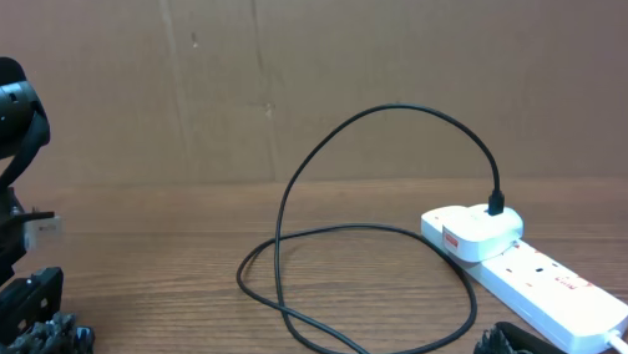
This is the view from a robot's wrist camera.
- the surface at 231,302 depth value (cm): 39
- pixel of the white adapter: 472,234
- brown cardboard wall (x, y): 272,70
